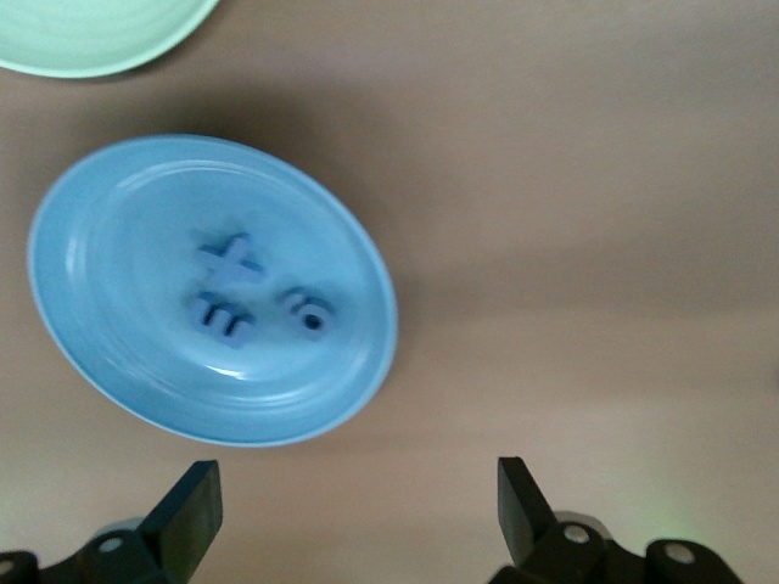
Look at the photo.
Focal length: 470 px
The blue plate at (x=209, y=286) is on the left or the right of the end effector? Left.
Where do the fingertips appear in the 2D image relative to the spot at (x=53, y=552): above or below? Above.
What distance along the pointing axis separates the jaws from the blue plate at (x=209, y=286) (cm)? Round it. 11 cm.
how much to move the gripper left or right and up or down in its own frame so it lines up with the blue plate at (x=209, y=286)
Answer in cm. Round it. Left 9 cm; up 5 cm.
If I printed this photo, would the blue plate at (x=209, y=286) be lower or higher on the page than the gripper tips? Higher.
